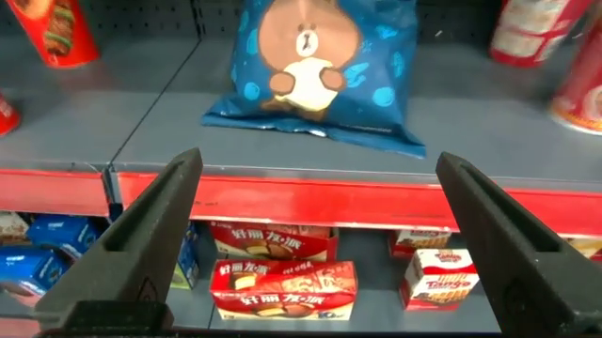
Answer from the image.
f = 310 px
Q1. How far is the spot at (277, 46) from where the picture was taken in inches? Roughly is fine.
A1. Its depth is about 10 in.

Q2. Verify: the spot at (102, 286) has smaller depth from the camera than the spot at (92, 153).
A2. yes

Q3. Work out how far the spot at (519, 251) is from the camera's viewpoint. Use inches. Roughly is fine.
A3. Approximately 3 in.

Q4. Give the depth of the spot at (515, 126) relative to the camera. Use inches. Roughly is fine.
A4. 12 in.

